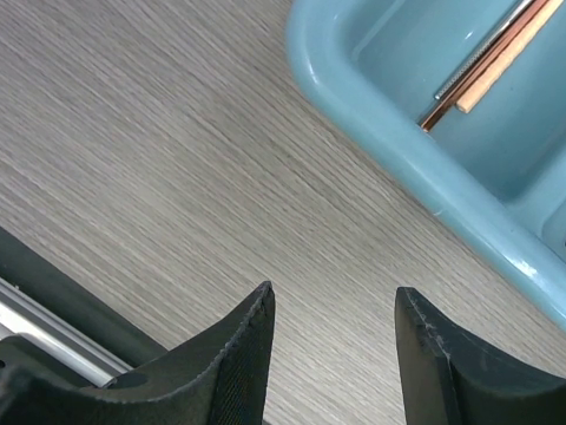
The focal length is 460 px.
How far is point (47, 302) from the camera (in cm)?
27.7
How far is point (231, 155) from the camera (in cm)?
25.7
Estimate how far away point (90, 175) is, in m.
0.25
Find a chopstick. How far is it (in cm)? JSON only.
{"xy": [511, 40], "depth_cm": 25.1}
